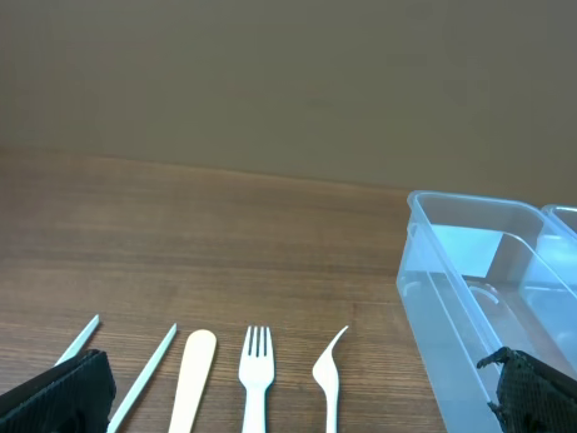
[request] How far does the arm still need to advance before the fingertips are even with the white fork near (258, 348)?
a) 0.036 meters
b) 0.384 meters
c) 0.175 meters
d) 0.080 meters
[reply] c
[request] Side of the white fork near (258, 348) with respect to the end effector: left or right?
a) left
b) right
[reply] a
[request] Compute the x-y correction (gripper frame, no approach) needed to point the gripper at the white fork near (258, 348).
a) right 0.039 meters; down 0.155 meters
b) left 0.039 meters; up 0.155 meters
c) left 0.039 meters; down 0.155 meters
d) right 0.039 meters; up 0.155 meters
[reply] c
